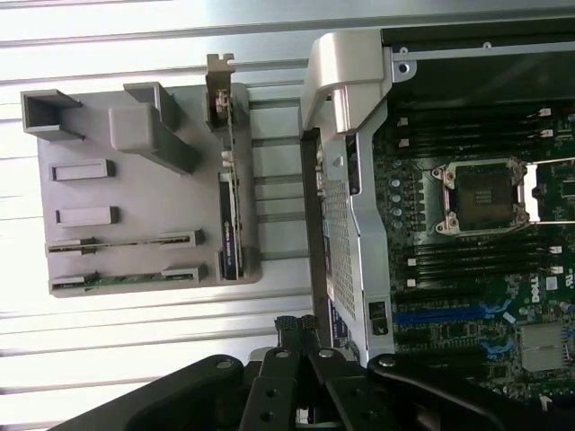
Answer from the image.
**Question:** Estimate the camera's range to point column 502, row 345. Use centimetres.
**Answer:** 36.2 centimetres.

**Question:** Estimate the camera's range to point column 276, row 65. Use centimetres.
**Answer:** 36.9 centimetres.

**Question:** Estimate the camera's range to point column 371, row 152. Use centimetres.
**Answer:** 22.0 centimetres.

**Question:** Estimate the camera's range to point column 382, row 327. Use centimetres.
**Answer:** 20.1 centimetres.

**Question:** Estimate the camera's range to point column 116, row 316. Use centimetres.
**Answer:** 36.9 centimetres.

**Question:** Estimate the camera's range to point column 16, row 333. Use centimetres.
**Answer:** 36.8 centimetres.

